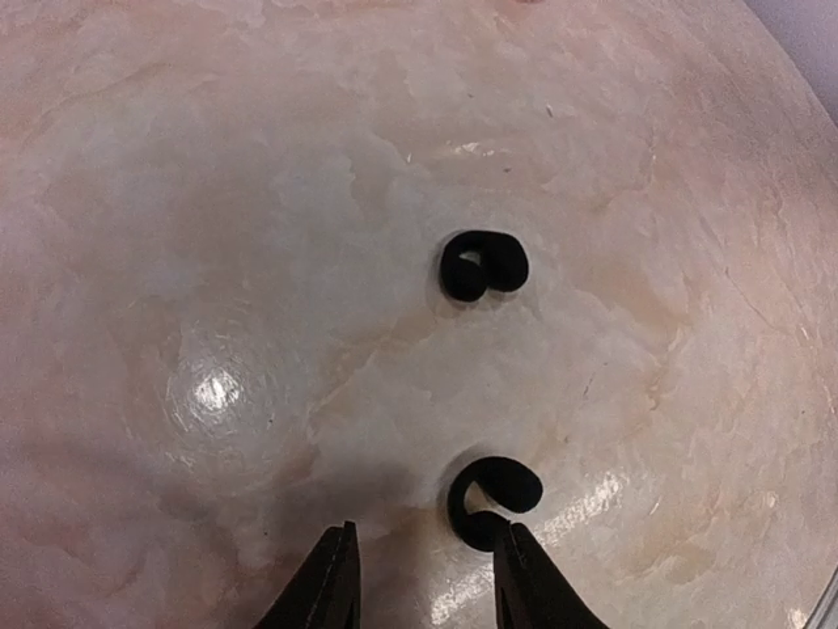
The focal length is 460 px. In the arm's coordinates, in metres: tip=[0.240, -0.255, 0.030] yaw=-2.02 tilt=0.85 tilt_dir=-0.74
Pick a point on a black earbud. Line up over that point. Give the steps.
Black earbud: pixel (502, 265)
Where the gripper would land: (400, 533)
Error right in the picture ~ 0.028 m
Error up in the picture ~ 0.076 m
Picture right, in the arm's axes = (cos(yaw), sin(yaw)) = (cos(-2.02), sin(-2.02)) = (-0.434, -0.901)
Picture up, in the arm's axes = (-sin(yaw), cos(yaw)) = (0.901, -0.434)
Move = error right * picture right + error up * picture up = 0.028 * (-0.434, -0.901) + 0.076 * (0.901, -0.434) = (0.056, -0.058) m
New position = tip + move = (0.240, -0.255) + (0.056, -0.058) = (0.296, -0.313) m
Length of the move = sqrt(0.056**2 + (-0.058)**2) = 0.081 m
Lined up to begin with (within 0.02 m)? 0.081 >= 0.02, so no
